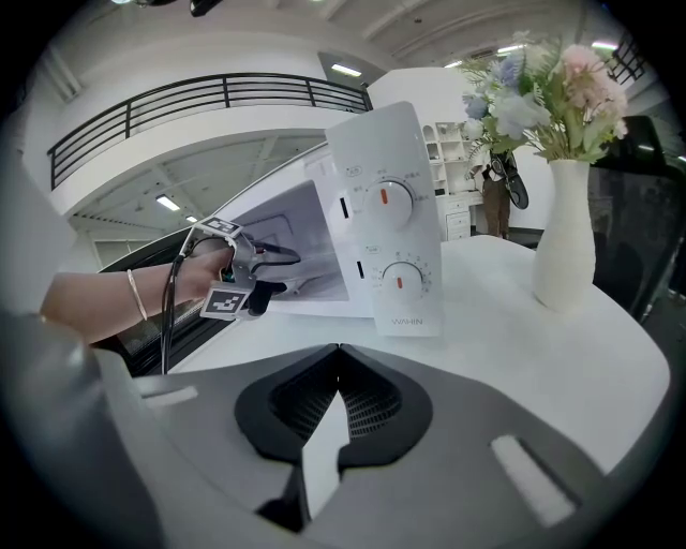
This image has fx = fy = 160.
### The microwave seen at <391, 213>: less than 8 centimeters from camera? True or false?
false

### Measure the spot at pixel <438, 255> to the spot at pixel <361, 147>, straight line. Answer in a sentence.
The 3D distance between the spot at pixel <438, 255> and the spot at pixel <361, 147> comes to 11.2 centimeters.

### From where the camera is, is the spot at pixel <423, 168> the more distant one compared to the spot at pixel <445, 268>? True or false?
false

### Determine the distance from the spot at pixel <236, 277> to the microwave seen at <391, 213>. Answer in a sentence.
The real-world distance between the spot at pixel <236, 277> and the microwave seen at <391, 213> is approximately 19.4 centimeters.

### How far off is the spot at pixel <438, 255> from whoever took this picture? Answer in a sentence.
From the lens, the spot at pixel <438, 255> is about 13.2 centimeters away.

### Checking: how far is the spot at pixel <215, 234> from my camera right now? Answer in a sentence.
Along the camera's viewing axis, the spot at pixel <215, 234> is 19.5 centimeters out.

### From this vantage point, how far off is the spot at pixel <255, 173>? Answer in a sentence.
The distance between the camera and the spot at pixel <255, 173> comes out to 290.2 centimeters.

